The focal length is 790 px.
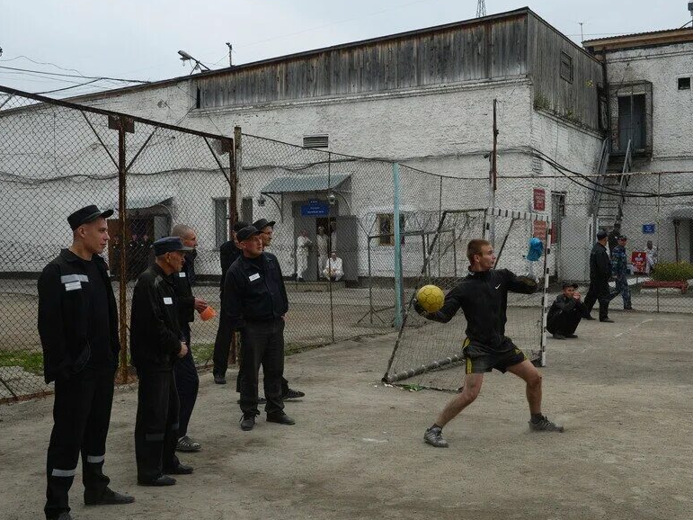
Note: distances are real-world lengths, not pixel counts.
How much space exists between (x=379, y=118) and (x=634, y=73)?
31.3ft

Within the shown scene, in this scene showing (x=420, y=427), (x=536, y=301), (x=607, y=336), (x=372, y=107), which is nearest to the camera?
(x=420, y=427)

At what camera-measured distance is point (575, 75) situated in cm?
2480

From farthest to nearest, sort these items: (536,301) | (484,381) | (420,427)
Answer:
(536,301)
(484,381)
(420,427)

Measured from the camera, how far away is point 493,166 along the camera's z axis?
1982 cm

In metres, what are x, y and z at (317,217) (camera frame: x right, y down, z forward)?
(-0.87, -1.29, 23.95)

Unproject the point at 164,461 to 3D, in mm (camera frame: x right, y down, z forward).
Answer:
(-1256, 1397, 5489)

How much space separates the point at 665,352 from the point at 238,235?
23.4ft

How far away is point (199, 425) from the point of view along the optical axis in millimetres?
7017

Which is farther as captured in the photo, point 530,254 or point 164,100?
point 164,100

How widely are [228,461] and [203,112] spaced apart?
74.3 feet

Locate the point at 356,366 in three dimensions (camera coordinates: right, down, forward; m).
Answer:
(0.13, 1.36, 10.11)

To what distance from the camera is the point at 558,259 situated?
75.3ft

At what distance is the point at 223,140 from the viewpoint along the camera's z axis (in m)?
9.82

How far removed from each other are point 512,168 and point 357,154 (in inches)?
200

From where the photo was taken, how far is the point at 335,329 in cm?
1408

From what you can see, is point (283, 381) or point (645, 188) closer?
point (283, 381)

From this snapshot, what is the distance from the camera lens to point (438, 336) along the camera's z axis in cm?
1270

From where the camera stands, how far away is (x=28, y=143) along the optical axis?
1106 inches

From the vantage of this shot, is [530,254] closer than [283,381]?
No

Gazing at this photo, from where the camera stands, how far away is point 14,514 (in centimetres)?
479

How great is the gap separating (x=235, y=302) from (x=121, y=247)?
1.91 m

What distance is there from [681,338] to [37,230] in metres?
21.8
